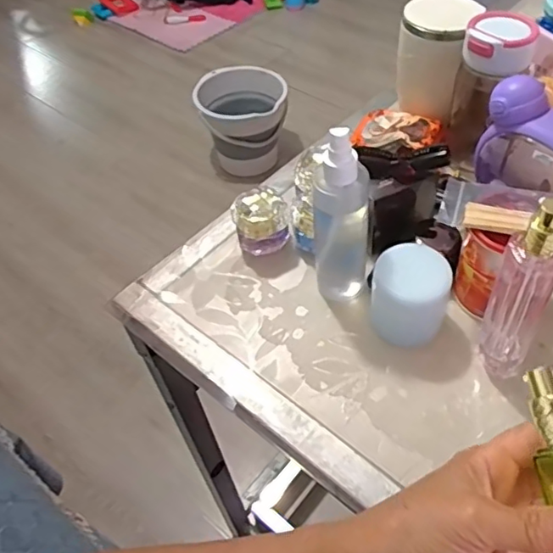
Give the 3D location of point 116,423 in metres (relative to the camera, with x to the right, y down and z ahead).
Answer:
(-0.301, 0.277, 1.121)

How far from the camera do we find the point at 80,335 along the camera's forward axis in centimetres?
131.2

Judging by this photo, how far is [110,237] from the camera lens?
5.212 feet

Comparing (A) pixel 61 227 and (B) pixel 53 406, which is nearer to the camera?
(B) pixel 53 406

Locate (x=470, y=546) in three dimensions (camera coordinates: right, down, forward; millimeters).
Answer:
(90, 125, 267)

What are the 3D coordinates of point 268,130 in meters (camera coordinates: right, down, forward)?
(-0.022, -0.407, 1.555)

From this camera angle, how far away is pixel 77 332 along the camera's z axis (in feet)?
4.316

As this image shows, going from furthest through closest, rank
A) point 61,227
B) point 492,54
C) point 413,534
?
point 61,227 → point 492,54 → point 413,534

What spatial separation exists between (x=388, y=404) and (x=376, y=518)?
6.66 inches

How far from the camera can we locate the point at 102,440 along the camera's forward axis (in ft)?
3.686

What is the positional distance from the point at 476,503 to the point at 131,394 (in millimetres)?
933

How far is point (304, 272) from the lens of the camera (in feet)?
1.801

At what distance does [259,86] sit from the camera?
153.6 cm

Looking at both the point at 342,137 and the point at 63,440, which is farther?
the point at 63,440

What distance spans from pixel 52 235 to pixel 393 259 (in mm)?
1257

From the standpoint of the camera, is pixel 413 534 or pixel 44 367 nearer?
pixel 413 534

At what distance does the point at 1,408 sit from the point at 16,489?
23.72 inches

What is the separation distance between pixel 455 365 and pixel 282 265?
189mm

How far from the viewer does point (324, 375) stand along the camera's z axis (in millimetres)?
477

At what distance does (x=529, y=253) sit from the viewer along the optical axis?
36.8 cm

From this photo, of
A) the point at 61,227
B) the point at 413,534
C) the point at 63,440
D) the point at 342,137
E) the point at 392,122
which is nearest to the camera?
the point at 413,534

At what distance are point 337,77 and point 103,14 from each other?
3.161 feet

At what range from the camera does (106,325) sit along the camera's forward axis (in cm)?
133.0
